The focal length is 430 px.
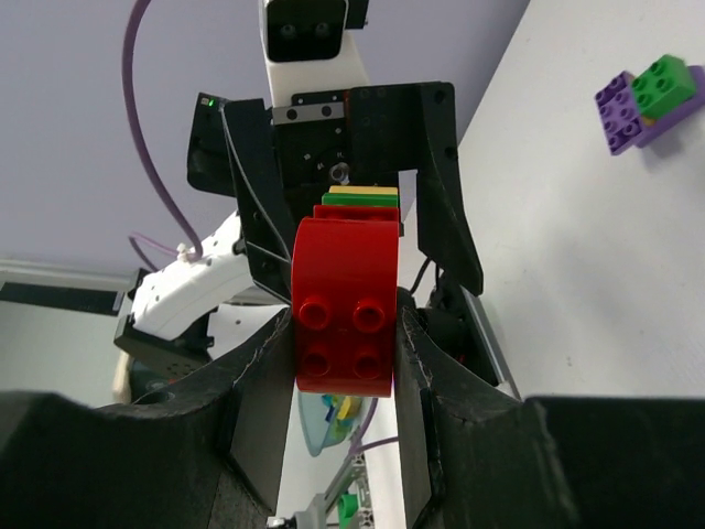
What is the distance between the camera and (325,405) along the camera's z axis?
1.065m

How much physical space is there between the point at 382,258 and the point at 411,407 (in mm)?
56

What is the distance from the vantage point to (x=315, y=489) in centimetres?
126.8

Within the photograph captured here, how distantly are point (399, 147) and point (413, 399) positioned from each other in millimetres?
200

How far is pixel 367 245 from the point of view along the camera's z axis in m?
0.137

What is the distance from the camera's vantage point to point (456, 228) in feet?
0.739

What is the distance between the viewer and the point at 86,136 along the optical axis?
62.5 cm

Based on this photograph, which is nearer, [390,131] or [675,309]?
[390,131]

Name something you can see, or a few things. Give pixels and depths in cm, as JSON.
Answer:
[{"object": "red arched brick", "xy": [345, 320], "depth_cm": 13.4}]

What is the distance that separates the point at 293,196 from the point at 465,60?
1.659 ft

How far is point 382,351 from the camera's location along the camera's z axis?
5.39 inches

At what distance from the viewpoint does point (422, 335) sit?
0.113 meters

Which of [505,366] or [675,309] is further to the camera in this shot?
[505,366]

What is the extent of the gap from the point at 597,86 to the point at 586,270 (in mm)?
182

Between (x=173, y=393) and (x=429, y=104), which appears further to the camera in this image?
(x=429, y=104)

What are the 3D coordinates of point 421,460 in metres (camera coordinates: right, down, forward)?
(0.010, 0.033, 0.072)

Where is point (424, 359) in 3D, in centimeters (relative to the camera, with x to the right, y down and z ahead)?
(1.4, 2.1, 9.5)

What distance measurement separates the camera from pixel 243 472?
0.079 m
